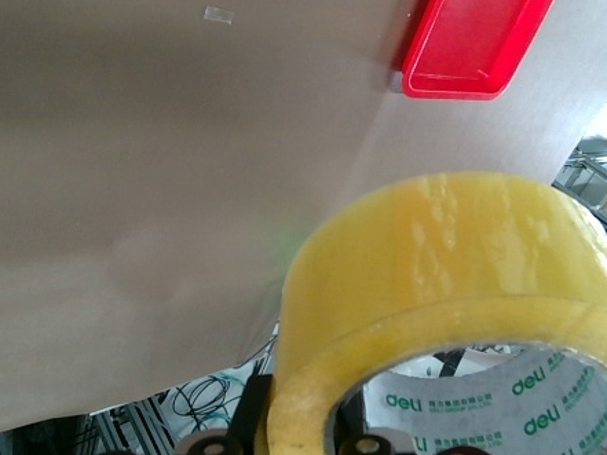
Depth estimate for the point at (515, 15), please.
approx. 0.795 meters
Can you estimate how far the point at (515, 15) is from the point at (549, 151)?
approx. 0.523 meters
does the point at (84, 59) sit further than 0.2 meters away from the lens
yes
Need depth of the point at (549, 151) from the camera.
approx. 1.226 meters
Figure out whether the point at (460, 35) or the point at (541, 46) is nearer the camera.
the point at (460, 35)
How far away from the viewer does the point at (408, 205) sit?
approx. 0.131 meters
Tell me the distance from the viewpoint to the point at (468, 106).
approx. 0.900 meters
